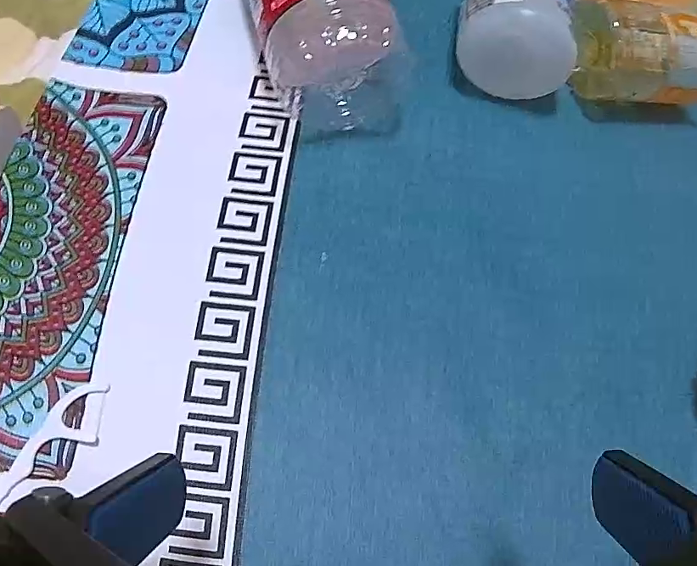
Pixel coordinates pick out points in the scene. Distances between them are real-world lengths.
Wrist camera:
<question>What's the as-the-crow-flies distance from the point at 513,433 to the point at 182,563? Write numbers in words.</question>
<answer>Thirteen centimetres</answer>
<question>How much distance separates the camera from the point at 513,433? Write numbers in words.</question>
<answer>Twenty-three centimetres</answer>
<question>I need the actual distance from the point at 570,179 to the point at 171,313, not the on-screen one. Write numbers in words.</question>
<answer>Nineteen centimetres</answer>
<question>Depth to the point at 570,179, please. Write numbers in words.</question>
<answer>Twenty-nine centimetres</answer>
<question>From this vantage point, how far off is the point at 86,294? Write numbers in words.</question>
<answer>Twenty-three centimetres</answer>
